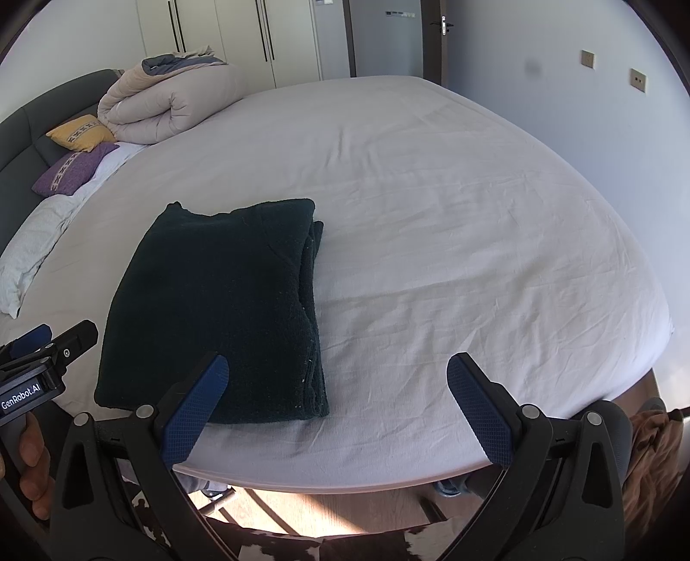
camera to the spot at x=298, y=454 distance pls
Options: 0.325 m | 0.162 m | 0.460 m | 0.229 m
0.162 m
At what distance from the camera does the spot at x=338, y=224 appear?
Options: 0.319 m | 0.604 m
0.319 m
I need to know: is the spot at x=514, y=96 nearer the camera than the spot at x=541, y=421 is?
Options: Yes | No
No
Say which is more distant from the camera: the spot at x=201, y=412 or the spot at x=528, y=272.
Options: the spot at x=201, y=412 | the spot at x=528, y=272
the spot at x=528, y=272
Camera-to-spot at x=201, y=395 range?
Options: 0.229 m | 0.049 m | 0.082 m | 0.137 m
0.082 m
Measure how far the spot at x=298, y=454 and the spot at x=201, y=395 are from each other.
Options: 0.118 m | 0.077 m
0.118 m
